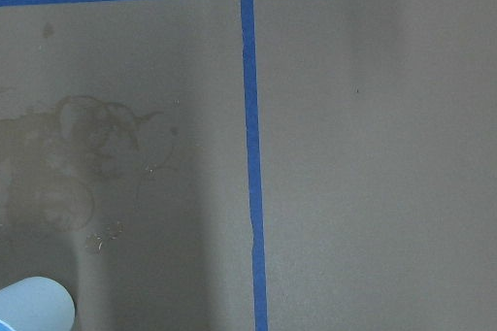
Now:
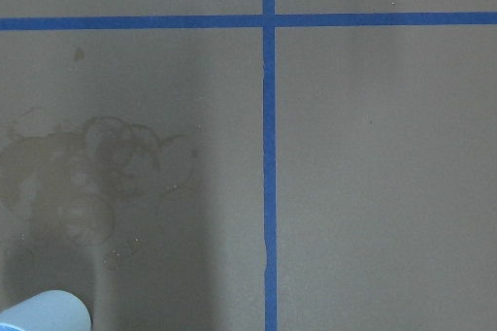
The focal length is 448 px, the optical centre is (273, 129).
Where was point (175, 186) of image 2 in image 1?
[155, 166]
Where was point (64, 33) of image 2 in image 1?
[31, 8]
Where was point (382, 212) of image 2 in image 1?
[373, 185]
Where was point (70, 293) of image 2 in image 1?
[51, 279]
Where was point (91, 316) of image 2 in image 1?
[75, 302]
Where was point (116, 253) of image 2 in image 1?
[98, 237]
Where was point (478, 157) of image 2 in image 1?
[472, 125]
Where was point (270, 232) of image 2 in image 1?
[256, 210]
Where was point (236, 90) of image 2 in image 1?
[215, 63]
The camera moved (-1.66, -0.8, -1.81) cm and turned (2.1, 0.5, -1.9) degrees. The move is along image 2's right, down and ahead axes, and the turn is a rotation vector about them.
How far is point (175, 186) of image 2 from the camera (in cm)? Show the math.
Same point in image 1: (155, 166)
Lens distortion: small
Corrected for the turn = (155, 166) rotated by (-2.1, -0.5, 1.9) degrees = (149, 179)
Disparity in x = 149 − 175 = -26 px
Pixels from centre = 149 − 273 = -124 px
Depth = (focal length × move right − pixels from centre × move ahead) ÷ disparity = (448 × (-1.66) − (-124) × (-1.81)) ÷ (-26) = (-743.68 − 224.44) ÷ (-26) = -968.12 ÷ (-26) = 37.2 cm
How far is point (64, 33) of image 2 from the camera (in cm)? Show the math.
Same point in image 1: (31, 8)
Lens distortion: small
Corrected for the turn = (31, 8) rotated by (-2.1, -0.5, 1.9) degrees = (32, 17)
Disparity in x = 32 − 64 = -32 px
Pixels from centre = 32 − 273 = -241 px
Depth = (focal length × move right − pixels from centre × move ahead) ÷ disparity = (448 × (-1.66) − (-241) × (-1.81)) ÷ (-32) = (-743.68 − 436.21) ÷ (-32) = -1179.89 ÷ (-32) = 36.9 cm
